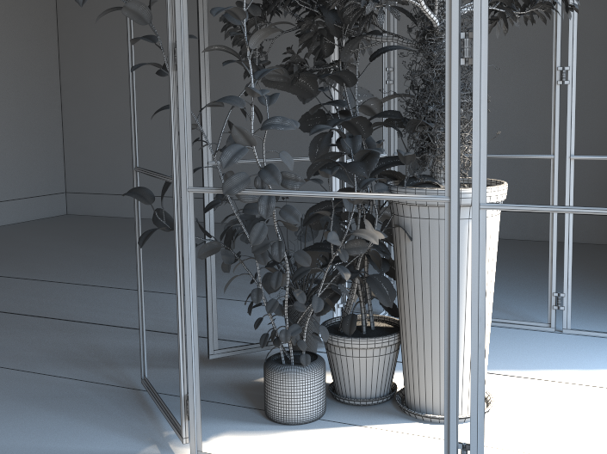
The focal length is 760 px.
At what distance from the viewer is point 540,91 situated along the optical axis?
7968mm

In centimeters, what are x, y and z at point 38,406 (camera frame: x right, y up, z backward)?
(-131, -88, -391)

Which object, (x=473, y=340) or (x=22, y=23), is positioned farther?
(x=22, y=23)

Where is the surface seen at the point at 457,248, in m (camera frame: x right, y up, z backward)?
(0.53, -0.08, -2.59)

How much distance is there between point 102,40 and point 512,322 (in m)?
7.50

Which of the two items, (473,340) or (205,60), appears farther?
(205,60)

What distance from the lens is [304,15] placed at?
9064mm

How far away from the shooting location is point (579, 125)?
309 inches

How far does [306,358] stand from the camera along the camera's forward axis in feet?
11.6

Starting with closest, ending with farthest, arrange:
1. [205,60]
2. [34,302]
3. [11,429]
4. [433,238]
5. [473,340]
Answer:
[473,340]
[433,238]
[11,429]
[205,60]
[34,302]

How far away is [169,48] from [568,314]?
315 centimetres

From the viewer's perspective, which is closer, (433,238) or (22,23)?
(433,238)

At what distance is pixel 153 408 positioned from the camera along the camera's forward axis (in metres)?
3.82

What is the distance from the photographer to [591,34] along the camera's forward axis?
7.66 meters

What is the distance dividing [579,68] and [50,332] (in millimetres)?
5721

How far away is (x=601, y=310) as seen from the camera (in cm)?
535

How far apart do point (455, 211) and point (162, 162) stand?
8111 millimetres

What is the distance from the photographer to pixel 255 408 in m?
3.78

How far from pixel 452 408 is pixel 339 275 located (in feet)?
3.74

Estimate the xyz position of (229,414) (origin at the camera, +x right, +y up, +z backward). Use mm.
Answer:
(-350, -895, -3716)

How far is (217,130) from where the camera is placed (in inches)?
387

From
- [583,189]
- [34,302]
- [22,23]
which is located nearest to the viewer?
[34,302]

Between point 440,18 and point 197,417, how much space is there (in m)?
2.03
